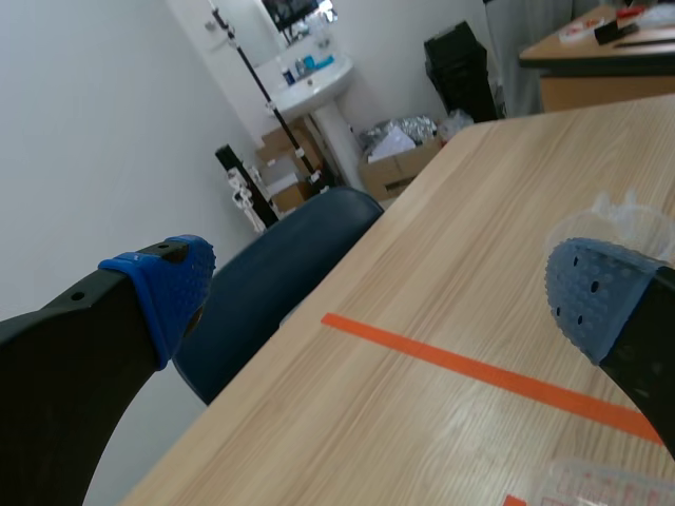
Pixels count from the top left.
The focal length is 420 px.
Q1. I want to know how far the spot at pixel (x=327, y=104) is from the camera.
A1. 2.42 metres

Q2. What's the distance between the spot at pixel (x=154, y=82) and the spot at pixel (x=349, y=180)?
A2. 1.24 metres

Q3. the depth at the spot at pixel (x=283, y=158)?
A3. 2.54 metres

